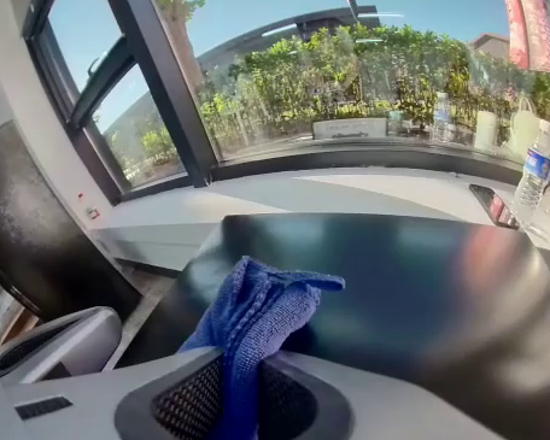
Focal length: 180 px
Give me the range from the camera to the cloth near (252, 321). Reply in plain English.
Measured from the camera, the cloth near (252, 321) is 3.4 inches away.
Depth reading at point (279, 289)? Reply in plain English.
The range from the camera to point (279, 289) is 3.9 inches.
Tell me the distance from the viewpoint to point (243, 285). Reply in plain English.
The depth at point (243, 285) is 4.2 inches.
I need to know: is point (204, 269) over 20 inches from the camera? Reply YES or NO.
NO
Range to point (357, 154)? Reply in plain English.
From the viewpoint of this photo, point (357, 154) is 22.1 inches away.
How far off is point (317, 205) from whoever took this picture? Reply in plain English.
The distance from the camera to point (317, 205) is 17.3 inches.
